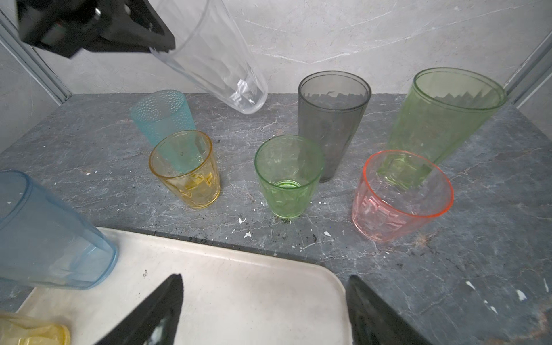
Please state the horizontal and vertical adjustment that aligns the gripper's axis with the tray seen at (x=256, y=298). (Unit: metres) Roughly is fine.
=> 0.01 metres to the left / 0.14 metres down
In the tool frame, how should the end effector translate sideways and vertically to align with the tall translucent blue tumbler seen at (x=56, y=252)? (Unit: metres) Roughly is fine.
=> 0.20 metres to the left / 0.06 metres down
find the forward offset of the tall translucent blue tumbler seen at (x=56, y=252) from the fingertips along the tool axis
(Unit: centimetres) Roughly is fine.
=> 8 centimetres
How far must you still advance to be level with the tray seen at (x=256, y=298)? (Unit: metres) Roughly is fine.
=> 0.08 metres
